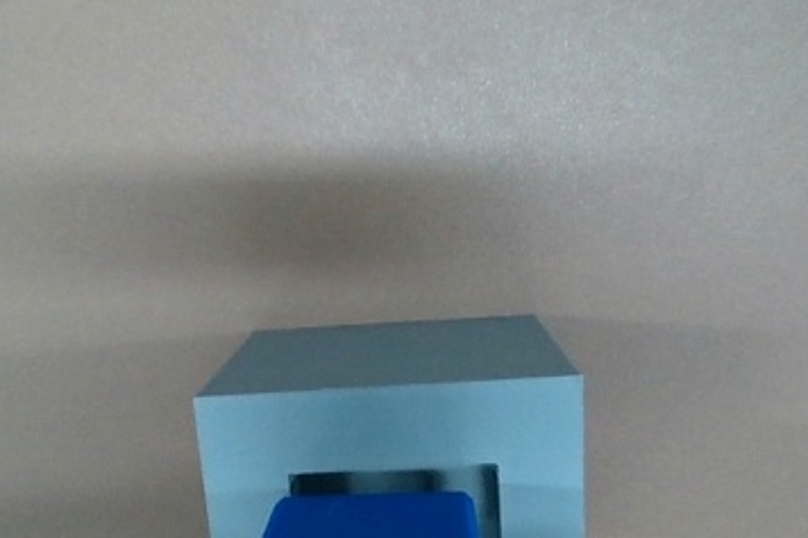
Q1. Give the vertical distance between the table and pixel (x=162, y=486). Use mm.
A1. 0 mm

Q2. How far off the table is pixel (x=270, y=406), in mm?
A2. 79 mm

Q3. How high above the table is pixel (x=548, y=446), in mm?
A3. 79 mm

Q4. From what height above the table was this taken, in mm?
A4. 271 mm

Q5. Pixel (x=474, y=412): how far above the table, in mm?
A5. 79 mm

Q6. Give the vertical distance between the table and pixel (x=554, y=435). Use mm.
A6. 79 mm

